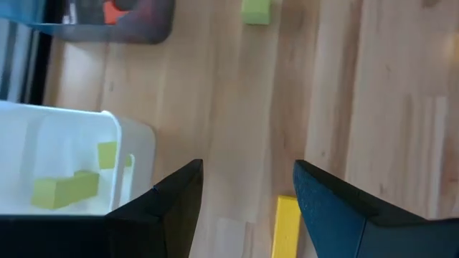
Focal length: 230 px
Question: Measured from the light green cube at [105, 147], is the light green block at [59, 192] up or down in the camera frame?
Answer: Down.

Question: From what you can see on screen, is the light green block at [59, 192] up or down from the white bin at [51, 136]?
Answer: Down.

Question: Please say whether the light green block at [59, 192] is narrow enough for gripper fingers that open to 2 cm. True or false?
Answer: False.

